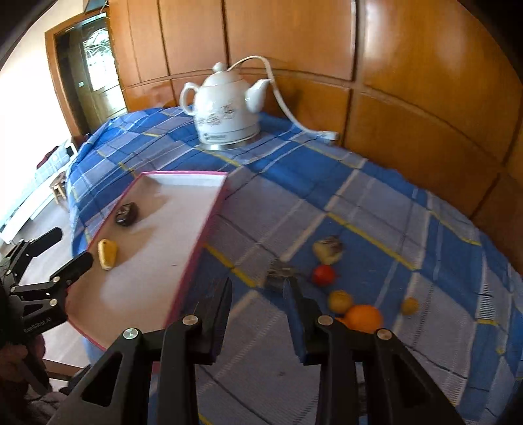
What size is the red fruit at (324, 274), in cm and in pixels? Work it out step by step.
Physical size ~ 2.5 cm
Opposite edges: (324, 264), (324, 286)
Size in the image = 286 - 264 = 22 px
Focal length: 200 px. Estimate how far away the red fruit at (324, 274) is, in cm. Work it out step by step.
Depth = focal length * physical size / size in the image = 200 * 2.5 / 22 = 22.7 cm
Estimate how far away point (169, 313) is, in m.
0.17
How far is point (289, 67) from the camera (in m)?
0.37
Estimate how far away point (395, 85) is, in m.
0.25
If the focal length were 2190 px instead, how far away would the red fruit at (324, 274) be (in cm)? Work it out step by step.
Depth = focal length * physical size / size in the image = 2190 * 2.5 / 22 = 248.9 cm
